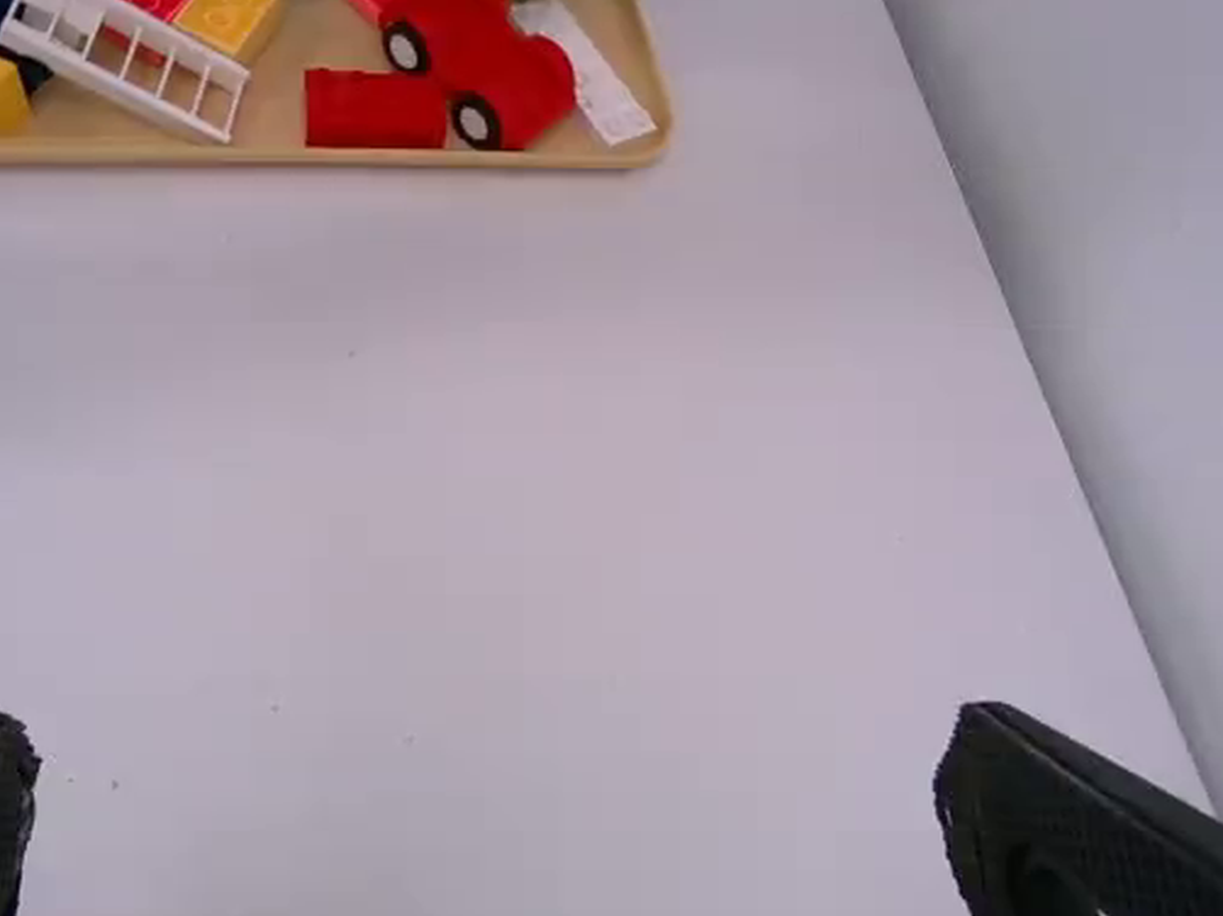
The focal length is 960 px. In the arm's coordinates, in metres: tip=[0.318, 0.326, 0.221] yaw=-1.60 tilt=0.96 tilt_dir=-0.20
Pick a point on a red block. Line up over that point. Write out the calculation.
Red block: pixel (369, 108)
Spot straight below the gripper: (316, 867)
Offset right in the image ≈ -0.004 m
Offset up in the image ≈ 0.310 m
Image right, in the arm's axes = (cos(yaw), sin(yaw)) = (cos(-1.60), sin(-1.60)) = (-0.029, -1.000)
Image up, in the arm's axes = (-sin(yaw), cos(yaw)) = (1.000, -0.029)
Move = offset right × image right + offset up × image up = -0.004 × (-0.029, -1.000) + 0.310 × (1.000, -0.029) = (0.310, -0.005) m
Goal = tip + move = (0.318, 0.326) + (0.310, -0.005) = (0.628, 0.321) m
Length of the move = √(0.310² + (-0.005)²) = 0.310 m
Lined up before the move (within 0.02 m)? 0.310 ≥ 0.02, so no
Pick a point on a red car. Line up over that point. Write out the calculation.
Red car: pixel (481, 59)
Spot straight below the gripper: (316, 867)
Offset right in the image ≈ 0.045 m
Offset up in the image ≈ 0.342 m
Image right, in the arm's axes = (cos(yaw), sin(yaw)) = (cos(-1.60), sin(-1.60)) = (-0.029, -1.000)
Image up, in the arm's axes = (-sin(yaw), cos(yaw)) = (1.000, -0.029)
Move = offset right × image right + offset up × image up = 0.045 × (-0.029, -1.000) + 0.342 × (1.000, -0.029) = (0.341, -0.055) m
Goal = tip + move = (0.318, 0.326) + (0.341, -0.055) = (0.659, 0.271) m
Length of the move = √(0.341² + (-0.055)²) = 0.345 m
Lined up before the move (within 0.02 m)? 0.345 ≥ 0.02, so no
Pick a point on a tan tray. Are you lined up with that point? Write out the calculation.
Tan tray: pixel (193, 152)
Spot straight below the gripper: (316, 867)
Offset right in the image ≈ -0.077 m
Offset up in the image ≈ 0.280 m
Image right, in the arm's axes = (cos(yaw), sin(yaw)) = (cos(-1.60), sin(-1.60)) = (-0.029, -1.000)
Image up, in the arm's axes = (-sin(yaw), cos(yaw)) = (1.000, -0.029)
Move = offset right × image right + offset up × image up = -0.077 × (-0.029, -1.000) + 0.280 × (1.000, -0.029) = (0.282, 0.069) m
Goal = tip + move = (0.318, 0.326) + (0.282, 0.069) = (0.600, 0.395) m
Length of the move = √(0.282² + 0.069²) = 0.290 m
Lined up (within 0.02 m)? 0.290 ≥ 0.02, so no
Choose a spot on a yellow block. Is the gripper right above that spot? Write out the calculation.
Yellow block: pixel (227, 10)
Spot straight below the gripper: (316, 867)
Offset right in the image ≈ -0.072 m
Offset up in the image ≈ 0.351 m
Image right, in the arm's axes = (cos(yaw), sin(yaw)) = (cos(-1.60), sin(-1.60)) = (-0.029, -1.000)
Image up, in the arm's axes = (-sin(yaw), cos(yaw)) = (1.000, -0.029)
Move = offset right × image right + offset up × image up = -0.072 × (-0.029, -1.000) + 0.351 × (1.000, -0.029) = (0.353, 0.062) m
Goal = tip + move = (0.318, 0.326) + (0.353, 0.062) = (0.671, 0.388) m
Length of the move = √(0.353² + 0.062²) = 0.358 m
Lined up (within 0.02 m)? 0.358 ≥ 0.02, so no
